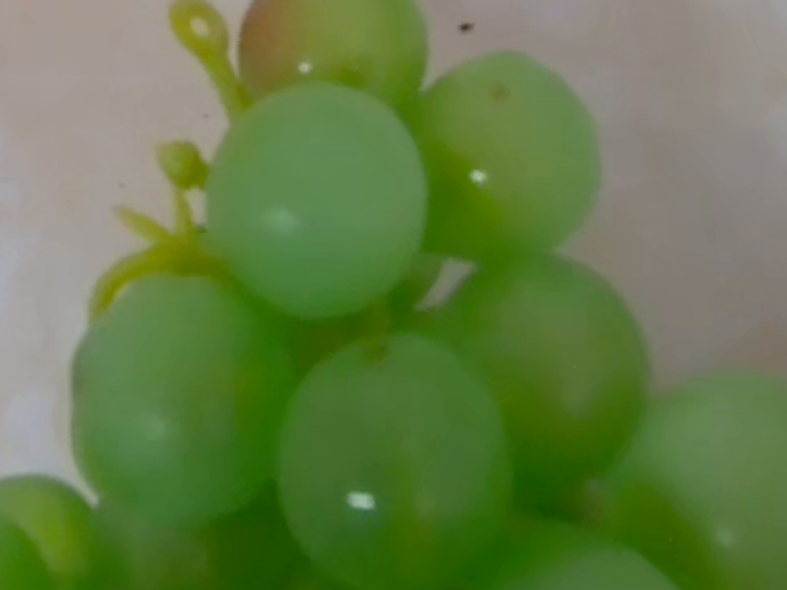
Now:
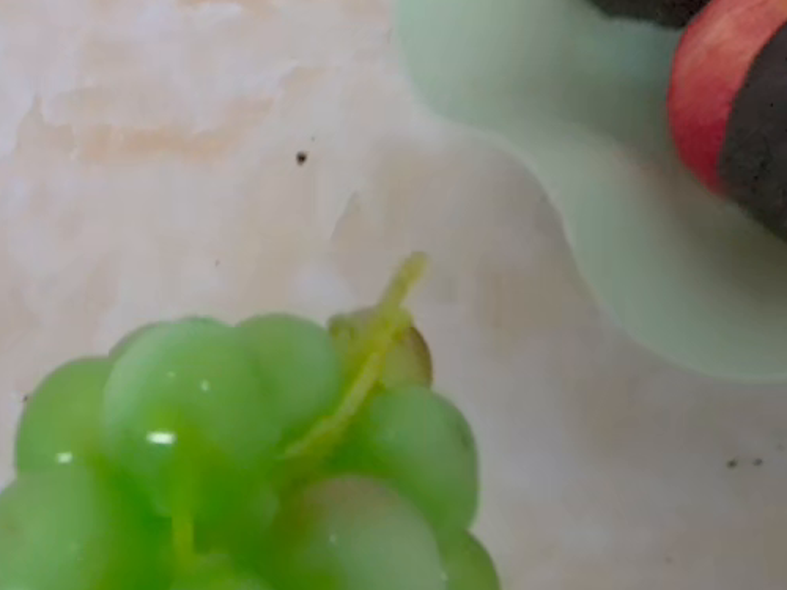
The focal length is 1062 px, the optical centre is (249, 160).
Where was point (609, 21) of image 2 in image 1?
out of view
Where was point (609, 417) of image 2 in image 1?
out of view
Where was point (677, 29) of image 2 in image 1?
out of view
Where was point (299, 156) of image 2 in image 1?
out of view
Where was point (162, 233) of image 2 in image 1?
out of view
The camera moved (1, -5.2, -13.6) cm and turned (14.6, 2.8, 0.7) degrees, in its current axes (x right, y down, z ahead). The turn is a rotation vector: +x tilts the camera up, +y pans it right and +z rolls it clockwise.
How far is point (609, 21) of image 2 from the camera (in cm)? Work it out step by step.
In image 1: out of view, so can't triangulate
Depth by eye ≈ 27.2 cm
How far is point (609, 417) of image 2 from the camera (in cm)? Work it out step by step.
In image 1: out of view, so can't triangulate
Depth by eye ≈ 25.2 cm
